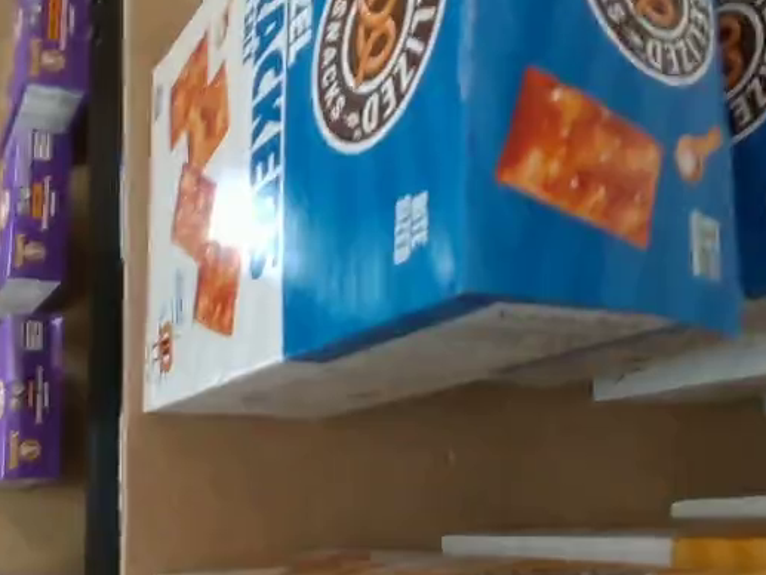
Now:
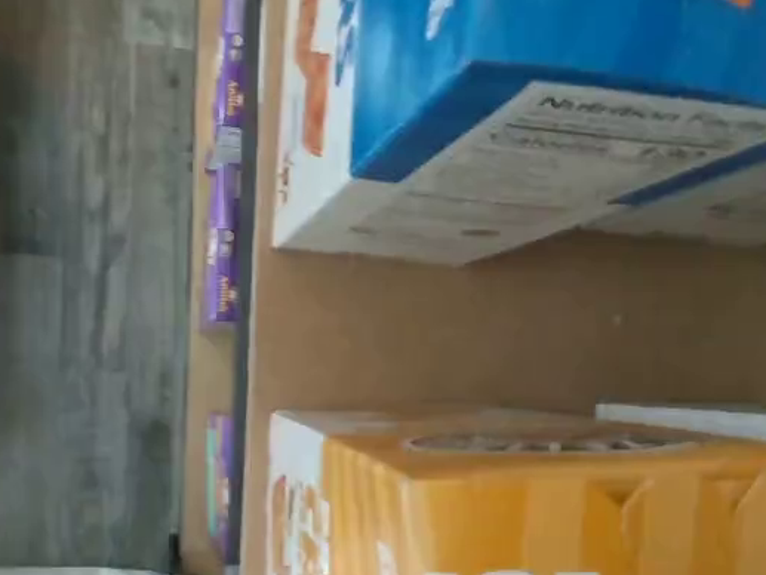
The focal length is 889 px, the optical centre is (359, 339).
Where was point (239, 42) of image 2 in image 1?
[27, 195]
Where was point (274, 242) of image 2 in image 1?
[145, 407]
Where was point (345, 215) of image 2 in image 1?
[249, 386]
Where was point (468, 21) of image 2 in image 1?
[453, 259]
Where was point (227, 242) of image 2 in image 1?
[15, 395]
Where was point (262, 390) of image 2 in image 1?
[138, 558]
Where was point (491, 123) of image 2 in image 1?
[443, 327]
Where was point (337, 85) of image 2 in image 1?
[254, 277]
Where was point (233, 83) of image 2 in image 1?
[21, 235]
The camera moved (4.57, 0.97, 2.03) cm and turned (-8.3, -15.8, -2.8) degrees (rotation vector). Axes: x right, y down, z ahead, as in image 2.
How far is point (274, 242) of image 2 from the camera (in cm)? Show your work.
In image 1: (145, 407)
Lens distortion: small
Without the rotation = (145, 407) rotated by (8.3, 15.8, 2.8) degrees = (395, 273)
Parallax in x = 395 - 274 = 121 px
Pixels from centre = 395 - 359 = 36 px
Depth = (focal length * move right - pixels from centre * move ahead) / parallax = (889 * 4.57 - 36 * 2.03) / 121 = (4062.73 - 73.08) / 121 = 3989.65 / 121 = 33.0 cm
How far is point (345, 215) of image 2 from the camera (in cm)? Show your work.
In image 1: (249, 386)
Lens distortion: small
Without the rotation = (249, 386) rotated by (8.3, 15.8, 2.8) degrees = (497, 257)
Parallax in x = 497 - 345 = 152 px
Pixels from centre = 497 - 359 = 138 px
Depth = (focal length * move right - pixels from centre * move ahead) / parallax = (889 * 4.57 - 138 * 2.03) / 152 = (4062.73 - 280.14) / 152 = 3782.59 / 152 = 24.9 cm
